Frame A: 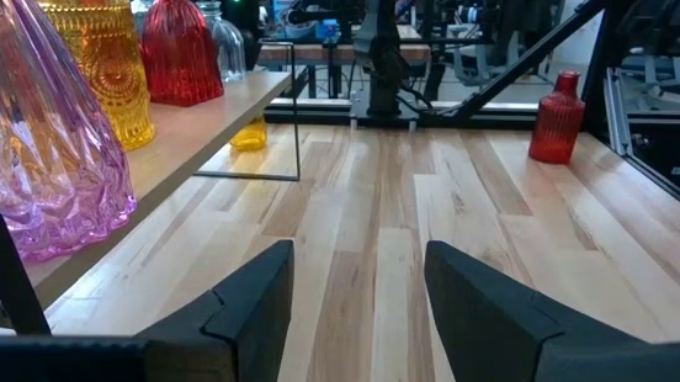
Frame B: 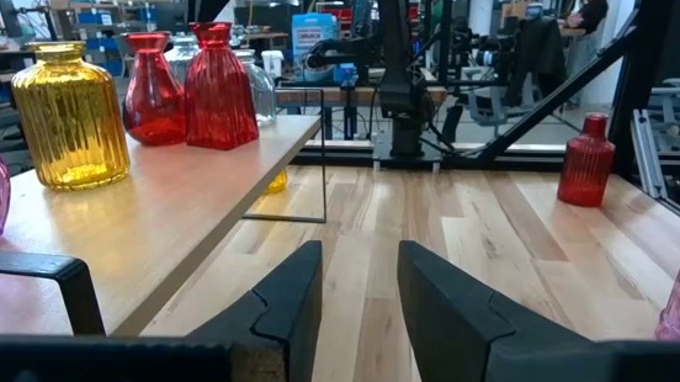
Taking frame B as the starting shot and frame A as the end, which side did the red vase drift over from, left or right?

left

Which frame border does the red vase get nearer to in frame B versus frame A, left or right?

left

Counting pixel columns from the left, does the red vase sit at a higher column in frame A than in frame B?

yes

